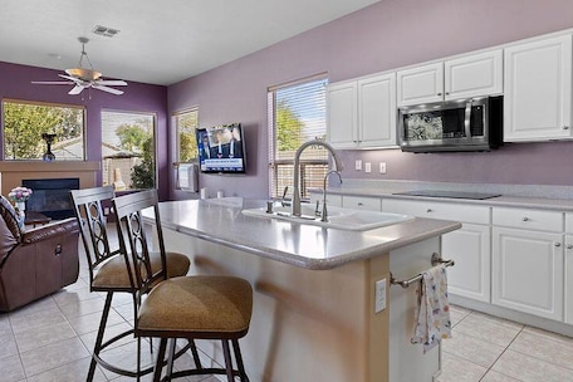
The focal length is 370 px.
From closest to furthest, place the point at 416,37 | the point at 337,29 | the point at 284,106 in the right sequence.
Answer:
1. the point at 416,37
2. the point at 337,29
3. the point at 284,106

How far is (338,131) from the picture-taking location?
4274mm

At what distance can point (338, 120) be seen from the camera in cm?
427

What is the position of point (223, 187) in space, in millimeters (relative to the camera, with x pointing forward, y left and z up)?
(6516, 1135, 65)

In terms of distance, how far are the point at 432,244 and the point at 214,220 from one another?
3.61 feet

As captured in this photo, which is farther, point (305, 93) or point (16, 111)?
point (16, 111)

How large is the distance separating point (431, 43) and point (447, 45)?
0.17m

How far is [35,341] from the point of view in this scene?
102 inches

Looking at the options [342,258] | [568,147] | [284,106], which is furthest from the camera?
[284,106]

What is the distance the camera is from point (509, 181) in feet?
10.9

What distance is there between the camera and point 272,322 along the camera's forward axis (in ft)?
6.11

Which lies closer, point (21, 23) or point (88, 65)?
point (21, 23)

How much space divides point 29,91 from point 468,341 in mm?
7086

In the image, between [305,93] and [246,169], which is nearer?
[305,93]

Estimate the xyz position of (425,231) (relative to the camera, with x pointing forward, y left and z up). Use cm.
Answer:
(168, -60, -17)

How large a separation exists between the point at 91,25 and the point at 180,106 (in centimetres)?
310

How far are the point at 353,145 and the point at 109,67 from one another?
4.70m

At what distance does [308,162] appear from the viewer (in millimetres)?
5045

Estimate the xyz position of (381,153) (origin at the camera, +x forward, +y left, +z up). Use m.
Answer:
(4.16, -1.03, 0.42)

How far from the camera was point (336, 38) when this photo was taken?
14.7ft

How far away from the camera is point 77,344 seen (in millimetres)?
2558

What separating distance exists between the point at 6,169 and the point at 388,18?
605 cm

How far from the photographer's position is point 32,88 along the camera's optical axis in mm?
6018
